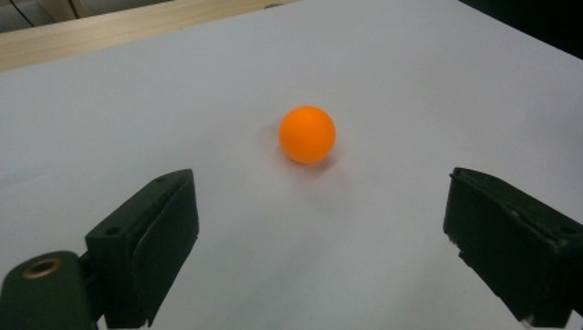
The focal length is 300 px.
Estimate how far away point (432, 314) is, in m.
0.167
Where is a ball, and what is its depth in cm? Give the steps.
Position in the image: (307, 135)
Edge pixels: (278, 130), (335, 140)
Size in the image = √((335 − 278)² + (140 − 130)²) = 58 px
True size ≈ 3.9 cm
Depth = focal length × true size ÷ size in the image = 300 × 3.9 ÷ 58 = 20.2 cm
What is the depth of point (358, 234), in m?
0.190
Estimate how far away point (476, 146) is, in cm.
25.6
